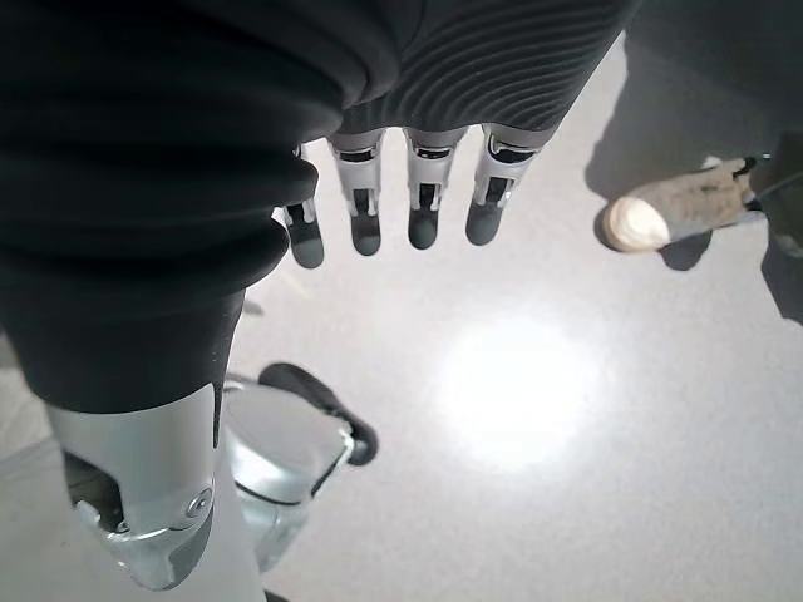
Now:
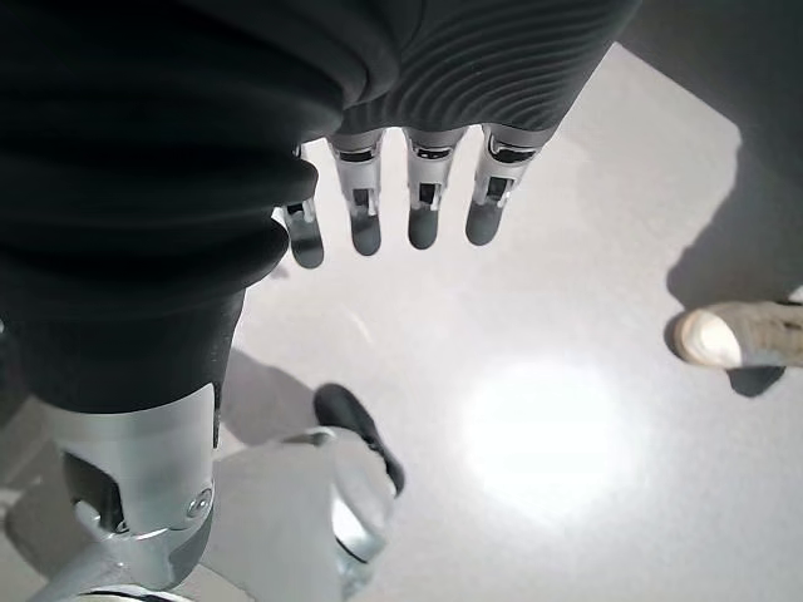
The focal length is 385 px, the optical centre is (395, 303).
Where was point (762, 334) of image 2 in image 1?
[683, 204]
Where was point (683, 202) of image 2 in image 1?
[583, 100]
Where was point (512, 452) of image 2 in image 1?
[480, 381]
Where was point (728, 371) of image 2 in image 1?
[659, 250]
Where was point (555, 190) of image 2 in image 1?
hidden
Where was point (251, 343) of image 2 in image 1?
hidden
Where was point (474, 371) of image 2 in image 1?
[424, 312]
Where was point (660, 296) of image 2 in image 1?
[584, 196]
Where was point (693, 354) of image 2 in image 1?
[625, 241]
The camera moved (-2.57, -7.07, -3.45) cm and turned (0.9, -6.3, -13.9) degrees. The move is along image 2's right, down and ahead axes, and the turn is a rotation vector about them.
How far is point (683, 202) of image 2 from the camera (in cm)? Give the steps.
Same point in image 1: (583, 100)
Lens distortion: small
With the camera's turn undone = (583, 100) rotated by (-0.9, 6.3, 13.9) degrees = (683, 153)
Disparity in y = 153 − 202 = -49 px
Pixels from centre = 153 − 303 = -150 px
Depth = (focal length × move down − pixels from centre × move ahead) / disparity = (385 × (-7.07) − (-150) × (-3.45)) / (-49) = (-2721.95 − 517.5) / (-49) = -3239.45 / (-49) = 66.1 cm
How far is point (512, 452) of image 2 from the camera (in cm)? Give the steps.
Same point in image 1: (480, 381)
Lens distortion: small
With the camera's turn undone = (480, 381) rotated by (-0.9, 6.3, 13.9) degrees = (503, 414)
Disparity in y = 414 − 452 = -38 px
Pixels from centre = 414 − 303 = 111 px
Depth = (focal length × move down − pixels from centre × move ahead) / disparity = (385 × (-7.07) − 111 × (-3.45)) / (-38) = (-2721.95 − (-382.95)) / (-38) = -2339 / (-38) = 61.6 cm
